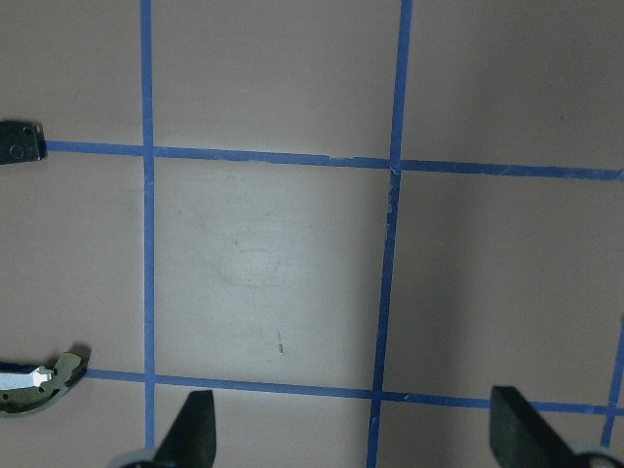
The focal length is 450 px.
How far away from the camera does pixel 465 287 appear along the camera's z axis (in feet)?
1.48

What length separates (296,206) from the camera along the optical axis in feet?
1.46

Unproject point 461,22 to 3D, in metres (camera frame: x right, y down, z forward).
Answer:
(0.133, -0.193, 0.410)

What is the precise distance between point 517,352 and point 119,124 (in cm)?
45.7

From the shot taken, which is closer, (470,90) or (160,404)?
(470,90)

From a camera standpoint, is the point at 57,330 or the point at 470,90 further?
the point at 57,330

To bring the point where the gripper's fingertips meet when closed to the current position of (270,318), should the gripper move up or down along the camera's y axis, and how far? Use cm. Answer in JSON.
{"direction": "down", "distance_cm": 2.8}

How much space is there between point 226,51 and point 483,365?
40.0 centimetres

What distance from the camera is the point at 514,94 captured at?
0.42 meters

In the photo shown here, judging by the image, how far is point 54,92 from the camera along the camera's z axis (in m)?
0.44

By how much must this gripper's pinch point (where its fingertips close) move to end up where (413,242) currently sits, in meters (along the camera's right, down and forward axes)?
(0.085, -0.051, 0.286)

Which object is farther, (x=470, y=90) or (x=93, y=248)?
(x=93, y=248)

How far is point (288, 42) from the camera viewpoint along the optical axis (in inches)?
16.53

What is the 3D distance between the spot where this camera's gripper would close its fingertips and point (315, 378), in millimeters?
329

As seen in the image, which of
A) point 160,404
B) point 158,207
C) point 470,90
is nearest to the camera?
point 470,90

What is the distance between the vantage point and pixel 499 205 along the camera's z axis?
43.6 cm

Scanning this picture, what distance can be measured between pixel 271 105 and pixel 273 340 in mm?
237

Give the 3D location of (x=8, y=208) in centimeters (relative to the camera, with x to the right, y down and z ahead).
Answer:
(-31.2, -2.8, 45.9)

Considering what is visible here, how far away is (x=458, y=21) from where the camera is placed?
41.0cm

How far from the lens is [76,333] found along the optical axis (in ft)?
1.57

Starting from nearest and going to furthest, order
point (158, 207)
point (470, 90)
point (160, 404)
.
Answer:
point (470, 90)
point (158, 207)
point (160, 404)

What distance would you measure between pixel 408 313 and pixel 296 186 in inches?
6.69

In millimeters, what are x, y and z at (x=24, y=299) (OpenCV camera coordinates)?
(-305, 67, 475)

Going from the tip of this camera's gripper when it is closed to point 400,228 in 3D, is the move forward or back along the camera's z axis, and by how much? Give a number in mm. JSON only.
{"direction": "forward", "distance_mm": 284}

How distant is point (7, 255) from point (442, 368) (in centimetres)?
46.5

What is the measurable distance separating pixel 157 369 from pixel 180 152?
230mm

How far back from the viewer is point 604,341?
45.3cm
